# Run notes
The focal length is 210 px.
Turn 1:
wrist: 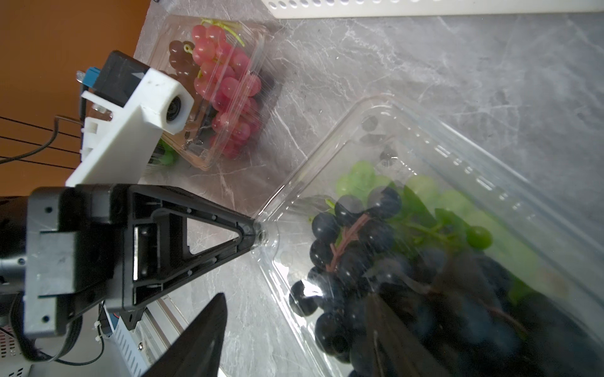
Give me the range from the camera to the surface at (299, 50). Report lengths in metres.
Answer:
0.239
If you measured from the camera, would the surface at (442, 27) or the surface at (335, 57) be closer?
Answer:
surface at (442, 27)
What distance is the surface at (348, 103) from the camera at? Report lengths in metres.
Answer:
0.199
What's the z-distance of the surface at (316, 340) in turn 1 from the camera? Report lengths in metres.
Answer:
0.123
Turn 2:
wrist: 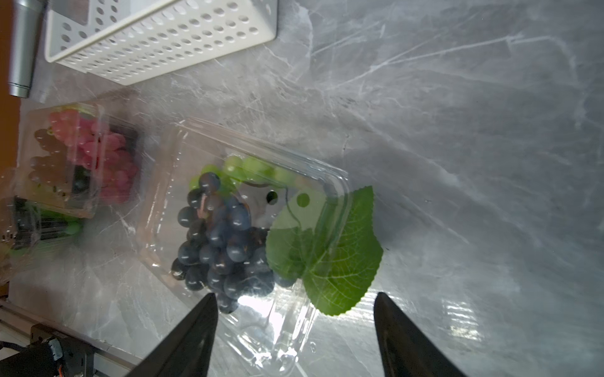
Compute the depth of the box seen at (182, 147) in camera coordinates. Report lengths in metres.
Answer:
0.279
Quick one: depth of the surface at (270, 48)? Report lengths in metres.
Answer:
0.233
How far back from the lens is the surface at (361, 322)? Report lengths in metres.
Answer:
0.180
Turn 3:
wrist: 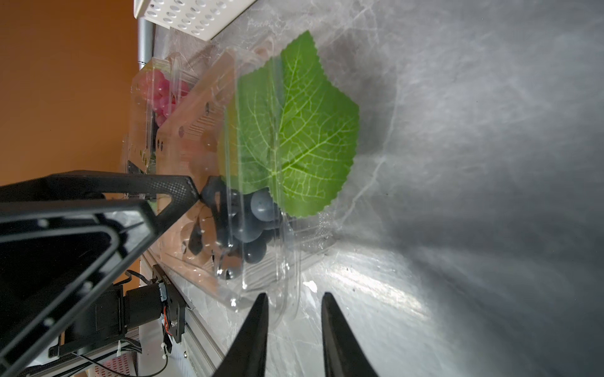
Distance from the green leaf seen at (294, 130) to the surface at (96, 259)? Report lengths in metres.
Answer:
0.093
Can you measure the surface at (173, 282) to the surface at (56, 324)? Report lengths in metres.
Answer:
0.384
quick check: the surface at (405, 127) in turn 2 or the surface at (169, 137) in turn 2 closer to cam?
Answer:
surface at (405, 127) in turn 2
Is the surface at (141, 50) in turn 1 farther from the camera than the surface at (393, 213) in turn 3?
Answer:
Yep.
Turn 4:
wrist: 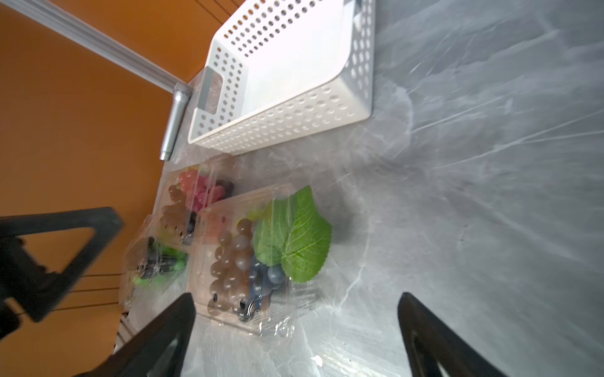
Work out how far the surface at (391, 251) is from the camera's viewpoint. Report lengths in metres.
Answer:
0.190
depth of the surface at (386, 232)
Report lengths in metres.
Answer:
0.196
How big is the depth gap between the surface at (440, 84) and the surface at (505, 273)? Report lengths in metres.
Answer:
0.055
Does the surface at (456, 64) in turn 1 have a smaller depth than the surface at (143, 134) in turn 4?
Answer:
Yep.
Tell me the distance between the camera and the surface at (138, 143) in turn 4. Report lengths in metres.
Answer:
0.693
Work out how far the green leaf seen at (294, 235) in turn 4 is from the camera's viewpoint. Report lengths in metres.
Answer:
0.194
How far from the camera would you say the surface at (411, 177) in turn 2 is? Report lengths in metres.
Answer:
0.171
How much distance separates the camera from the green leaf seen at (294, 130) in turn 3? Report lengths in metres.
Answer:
0.091
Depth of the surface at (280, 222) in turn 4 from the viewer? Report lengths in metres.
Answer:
0.200
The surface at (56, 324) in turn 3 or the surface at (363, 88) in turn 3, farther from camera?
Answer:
surface at (363, 88) in turn 3
